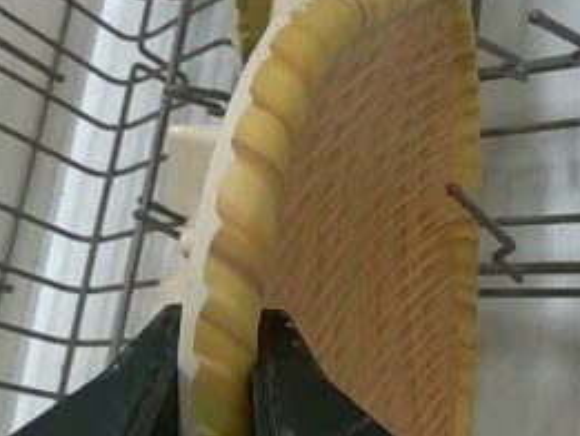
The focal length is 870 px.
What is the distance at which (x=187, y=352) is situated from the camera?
113 mm

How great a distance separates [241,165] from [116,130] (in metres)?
0.39

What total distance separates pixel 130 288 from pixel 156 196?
5.3 cm

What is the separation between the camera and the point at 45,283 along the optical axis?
0.47m

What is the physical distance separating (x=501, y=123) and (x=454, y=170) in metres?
0.13

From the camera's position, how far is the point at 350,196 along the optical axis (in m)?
0.20

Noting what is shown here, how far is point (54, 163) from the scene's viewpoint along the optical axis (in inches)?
20.25

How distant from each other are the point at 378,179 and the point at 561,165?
0.553ft

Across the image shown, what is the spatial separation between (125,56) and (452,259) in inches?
12.41

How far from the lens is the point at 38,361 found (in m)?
0.47

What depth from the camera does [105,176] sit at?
48.7cm

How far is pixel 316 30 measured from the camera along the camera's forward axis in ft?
0.44

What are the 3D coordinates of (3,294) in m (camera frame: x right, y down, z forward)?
(-0.157, 0.042, 0.469)

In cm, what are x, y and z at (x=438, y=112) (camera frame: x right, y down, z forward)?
(4.3, -3.1, 25.7)

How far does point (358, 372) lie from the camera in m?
0.22

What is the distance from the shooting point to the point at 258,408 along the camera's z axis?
0.10 m

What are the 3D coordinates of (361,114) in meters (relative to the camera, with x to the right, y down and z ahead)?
(0.016, -0.024, 0.203)

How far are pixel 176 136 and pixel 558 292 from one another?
0.538 feet
